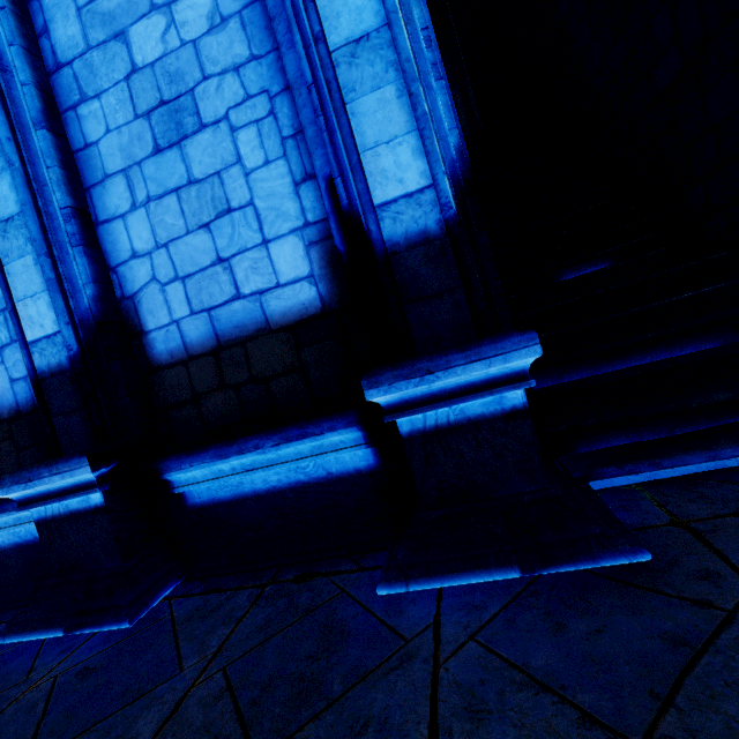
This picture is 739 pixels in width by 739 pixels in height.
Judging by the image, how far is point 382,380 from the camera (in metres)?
2.10

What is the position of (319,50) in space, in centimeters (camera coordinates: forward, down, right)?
(231, -199, -31)

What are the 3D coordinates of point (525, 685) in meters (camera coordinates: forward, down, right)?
(1.33, 1.13, 0.56)

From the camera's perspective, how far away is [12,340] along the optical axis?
3580 mm

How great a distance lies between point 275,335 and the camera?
298cm

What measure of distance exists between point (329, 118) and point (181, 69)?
150cm

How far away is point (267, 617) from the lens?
216cm

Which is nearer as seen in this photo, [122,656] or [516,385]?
[516,385]

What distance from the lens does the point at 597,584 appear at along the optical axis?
66.5 inches

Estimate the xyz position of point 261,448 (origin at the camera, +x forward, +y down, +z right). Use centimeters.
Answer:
(272, 58, -79)

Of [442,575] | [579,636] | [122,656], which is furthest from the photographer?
[122,656]

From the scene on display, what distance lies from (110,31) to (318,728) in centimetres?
487

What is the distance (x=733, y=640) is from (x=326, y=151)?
125 inches

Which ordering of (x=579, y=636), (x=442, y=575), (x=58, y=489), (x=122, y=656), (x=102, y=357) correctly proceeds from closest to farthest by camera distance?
(x=579, y=636)
(x=442, y=575)
(x=122, y=656)
(x=58, y=489)
(x=102, y=357)

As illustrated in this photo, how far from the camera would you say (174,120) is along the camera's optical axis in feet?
9.87

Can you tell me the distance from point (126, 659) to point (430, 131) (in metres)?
3.58

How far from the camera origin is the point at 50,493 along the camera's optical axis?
2.84 meters

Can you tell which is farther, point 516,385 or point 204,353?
point 204,353

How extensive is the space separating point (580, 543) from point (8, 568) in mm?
5046

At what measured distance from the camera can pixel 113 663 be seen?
7.04 feet

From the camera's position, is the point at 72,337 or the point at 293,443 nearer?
the point at 293,443

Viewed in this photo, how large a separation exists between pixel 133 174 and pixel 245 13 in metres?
1.53

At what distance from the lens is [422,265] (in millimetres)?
2316
